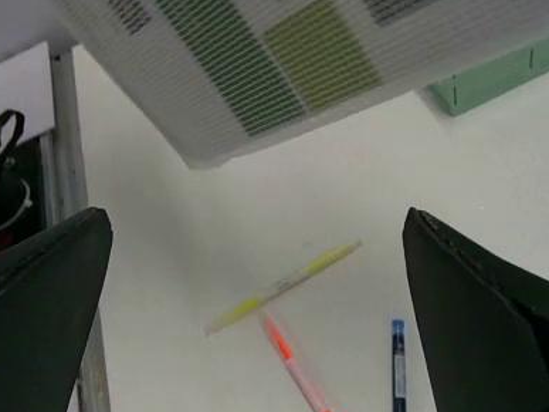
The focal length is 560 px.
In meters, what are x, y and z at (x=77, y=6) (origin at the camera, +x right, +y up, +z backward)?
(-0.097, 0.097, -0.265)

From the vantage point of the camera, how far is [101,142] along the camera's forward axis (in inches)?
25.72

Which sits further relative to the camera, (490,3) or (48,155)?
(48,155)

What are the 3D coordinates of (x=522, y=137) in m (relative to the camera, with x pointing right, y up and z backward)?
(0.225, 0.062, -0.497)

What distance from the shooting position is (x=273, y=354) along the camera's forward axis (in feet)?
1.501

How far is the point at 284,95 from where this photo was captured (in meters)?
0.238

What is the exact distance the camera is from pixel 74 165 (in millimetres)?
645

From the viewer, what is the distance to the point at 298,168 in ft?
1.804

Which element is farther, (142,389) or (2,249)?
(2,249)

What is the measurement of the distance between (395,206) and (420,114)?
10.8cm

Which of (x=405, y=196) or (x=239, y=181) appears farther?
(x=239, y=181)

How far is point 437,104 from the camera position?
1.779 feet

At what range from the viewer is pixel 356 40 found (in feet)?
0.671

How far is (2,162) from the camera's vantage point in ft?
1.888

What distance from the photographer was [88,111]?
2.271 ft

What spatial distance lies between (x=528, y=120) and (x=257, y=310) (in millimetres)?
301

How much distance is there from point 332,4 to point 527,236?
1.060 ft

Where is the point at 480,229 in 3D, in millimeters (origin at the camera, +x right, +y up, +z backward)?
(171, -19, -462)

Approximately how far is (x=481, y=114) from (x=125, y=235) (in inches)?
14.57

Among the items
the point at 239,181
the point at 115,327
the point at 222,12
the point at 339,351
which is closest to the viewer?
the point at 222,12

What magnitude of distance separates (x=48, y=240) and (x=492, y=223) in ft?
1.359

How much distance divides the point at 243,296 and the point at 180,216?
11.6 centimetres

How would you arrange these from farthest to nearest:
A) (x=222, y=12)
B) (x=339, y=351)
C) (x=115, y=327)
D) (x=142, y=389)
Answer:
(x=115, y=327), (x=142, y=389), (x=339, y=351), (x=222, y=12)
